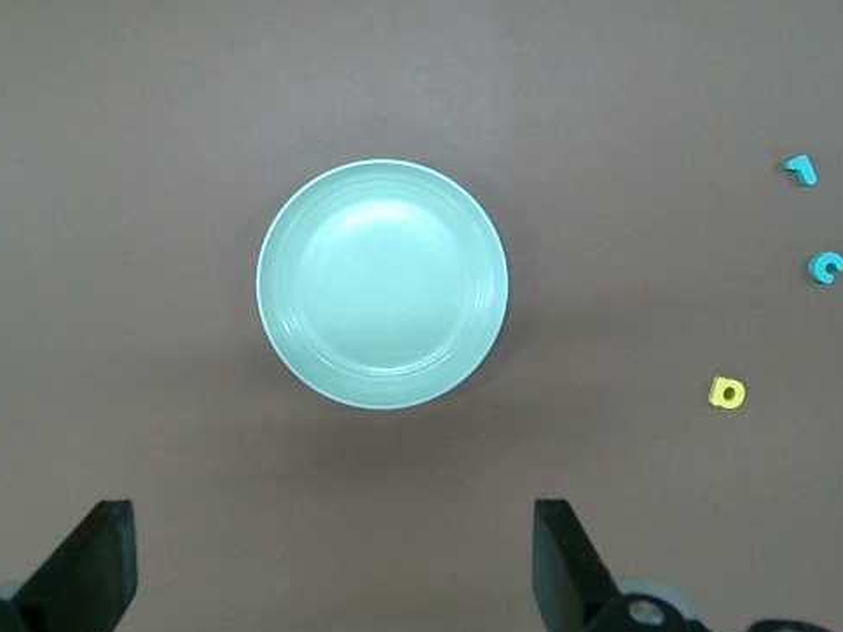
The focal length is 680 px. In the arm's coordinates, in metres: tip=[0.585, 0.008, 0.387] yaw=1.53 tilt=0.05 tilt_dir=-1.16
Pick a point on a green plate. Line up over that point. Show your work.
Green plate: at (383, 276)
Spot straight below the gripper: (387, 284)
Offset right in the picture ≈ -0.004 m
Offset up in the picture ≈ 0.006 m
Picture right, in the arm's axes = (cos(yaw), sin(yaw)) = (cos(1.53), sin(1.53)) = (0.041, 0.999)
Picture up, in the arm's axes = (-sin(yaw), cos(yaw)) = (-0.999, 0.041)
Move = offset right × picture right + offset up × picture up = -0.004 × (0.041, 0.999) + 0.006 × (-0.999, 0.041) = (-0.006, -0.004) m
New position = tip + move = (0.585, 0.008) + (-0.006, -0.004) = (0.579, 0.004) m
Distance to move = √((-0.006)² + (-0.004)²) = 0.007 m
Lined up to begin with (within 0.02 m)? 0.007 < 0.02, so yes
